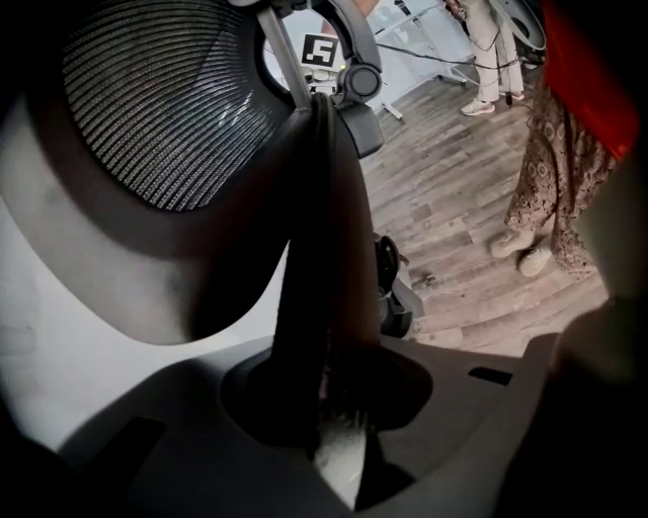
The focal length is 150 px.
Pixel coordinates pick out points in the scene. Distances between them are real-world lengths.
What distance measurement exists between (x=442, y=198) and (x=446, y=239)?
0.962ft

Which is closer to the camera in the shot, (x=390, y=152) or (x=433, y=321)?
(x=433, y=321)

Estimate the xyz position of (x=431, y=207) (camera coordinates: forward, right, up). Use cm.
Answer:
(87.5, 72.9, 33.7)

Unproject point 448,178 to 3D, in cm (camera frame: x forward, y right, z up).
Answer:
(81.8, 86.7, 55.3)

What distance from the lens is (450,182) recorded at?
0.803 metres

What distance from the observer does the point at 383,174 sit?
126.0 cm

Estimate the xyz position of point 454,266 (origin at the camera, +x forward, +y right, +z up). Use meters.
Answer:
(0.706, 0.735, -0.049)

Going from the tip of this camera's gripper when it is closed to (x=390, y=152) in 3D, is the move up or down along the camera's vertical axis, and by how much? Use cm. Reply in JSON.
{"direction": "up", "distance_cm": 109.7}

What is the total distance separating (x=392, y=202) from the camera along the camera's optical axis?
44.01 inches

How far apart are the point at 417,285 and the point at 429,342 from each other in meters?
0.337

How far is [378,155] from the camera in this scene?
4.501 feet

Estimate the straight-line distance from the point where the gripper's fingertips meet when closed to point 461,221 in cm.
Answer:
105.6

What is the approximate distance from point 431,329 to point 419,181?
40.42 inches

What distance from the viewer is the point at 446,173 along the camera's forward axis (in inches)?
32.72

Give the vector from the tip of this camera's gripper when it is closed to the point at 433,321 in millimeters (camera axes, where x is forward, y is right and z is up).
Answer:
(598, 607, -301)

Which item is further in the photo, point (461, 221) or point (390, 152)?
point (390, 152)

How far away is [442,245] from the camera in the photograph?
777mm

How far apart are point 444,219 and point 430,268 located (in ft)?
1.089

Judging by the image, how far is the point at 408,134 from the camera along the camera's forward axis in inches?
45.05

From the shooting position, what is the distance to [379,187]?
4.128 feet

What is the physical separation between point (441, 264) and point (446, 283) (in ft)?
0.376

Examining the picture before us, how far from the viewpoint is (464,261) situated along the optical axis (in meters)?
0.669

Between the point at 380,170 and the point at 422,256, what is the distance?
3.102 feet
